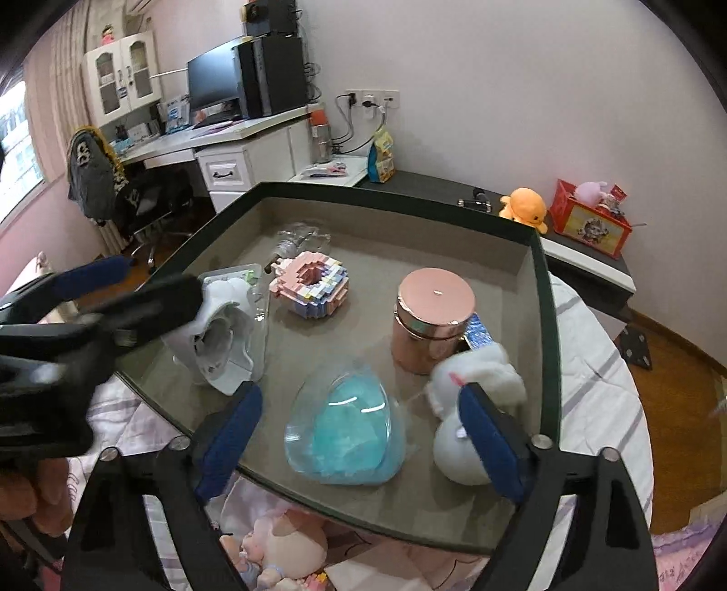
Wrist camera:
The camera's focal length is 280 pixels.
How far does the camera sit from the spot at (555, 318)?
about 13.5 centimetres
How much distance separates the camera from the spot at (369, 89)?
about 94.3 centimetres
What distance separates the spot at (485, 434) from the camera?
about 8.2 centimetres
